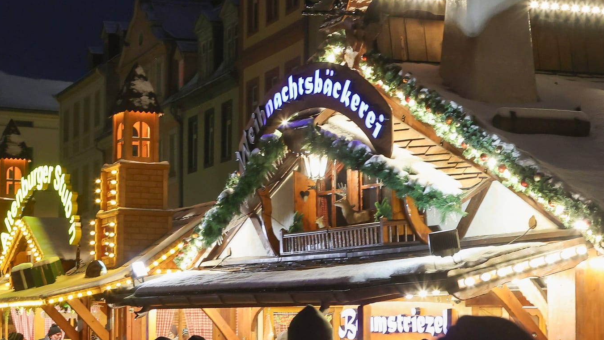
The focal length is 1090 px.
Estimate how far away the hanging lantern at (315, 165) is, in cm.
1244.5
